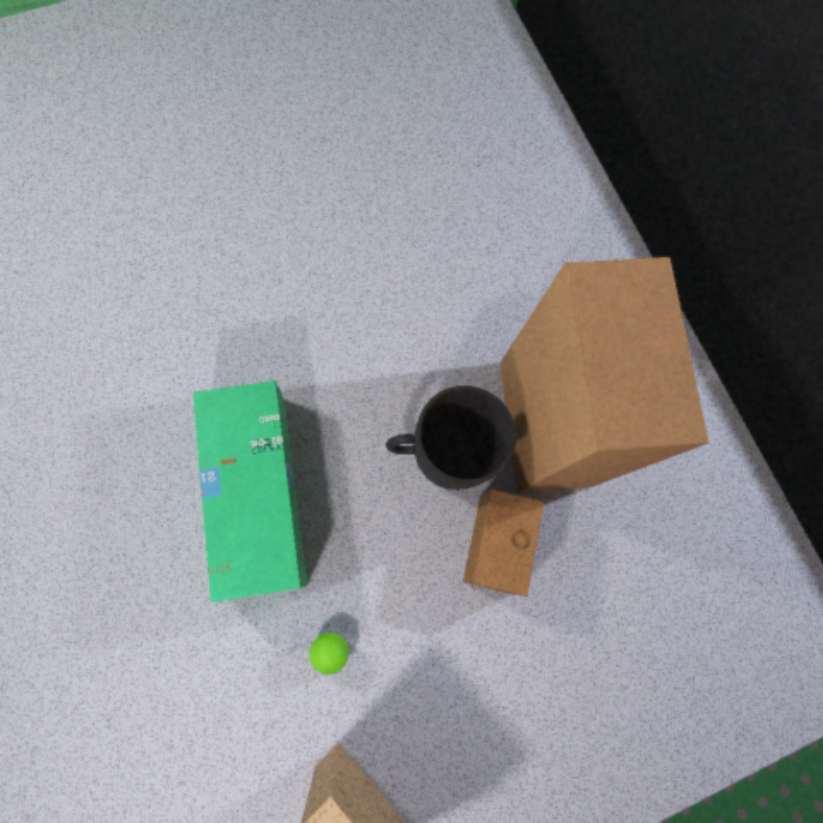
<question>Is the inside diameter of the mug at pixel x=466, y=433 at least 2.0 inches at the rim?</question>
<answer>yes</answer>
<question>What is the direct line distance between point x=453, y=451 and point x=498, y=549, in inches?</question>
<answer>about 5.2 inches</answer>
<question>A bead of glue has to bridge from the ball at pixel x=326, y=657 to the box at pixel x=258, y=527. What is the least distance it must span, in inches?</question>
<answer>about 2.0 inches</answer>
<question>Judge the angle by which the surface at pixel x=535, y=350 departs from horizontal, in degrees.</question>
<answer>about 90 degrees</answer>
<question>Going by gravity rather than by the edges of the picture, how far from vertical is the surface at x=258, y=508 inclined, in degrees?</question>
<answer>about 90 degrees</answer>
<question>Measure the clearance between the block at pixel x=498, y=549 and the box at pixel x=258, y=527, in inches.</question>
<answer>about 6.5 inches</answer>
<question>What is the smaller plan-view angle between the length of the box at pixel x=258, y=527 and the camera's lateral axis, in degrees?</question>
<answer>about 80 degrees</answer>
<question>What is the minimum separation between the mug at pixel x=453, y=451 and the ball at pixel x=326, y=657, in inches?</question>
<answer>about 7.2 inches</answer>
